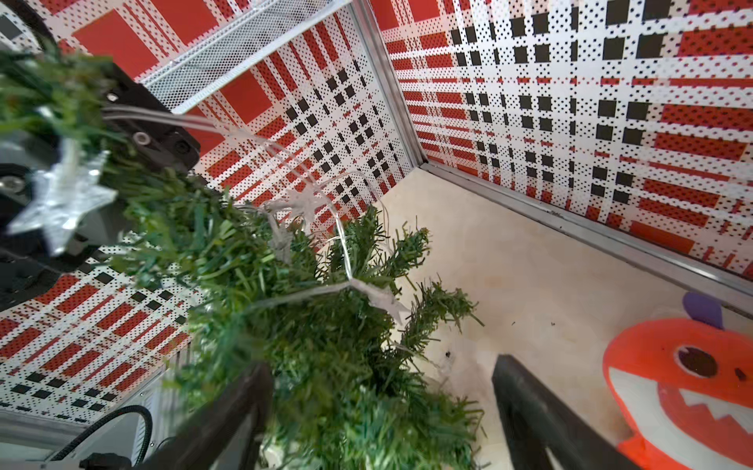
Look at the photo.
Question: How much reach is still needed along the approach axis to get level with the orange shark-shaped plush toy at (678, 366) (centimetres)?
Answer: 8.6

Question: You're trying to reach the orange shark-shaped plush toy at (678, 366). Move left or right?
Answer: right

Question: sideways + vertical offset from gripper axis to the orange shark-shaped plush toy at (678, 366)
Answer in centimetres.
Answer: right by 24.5, down by 10.2

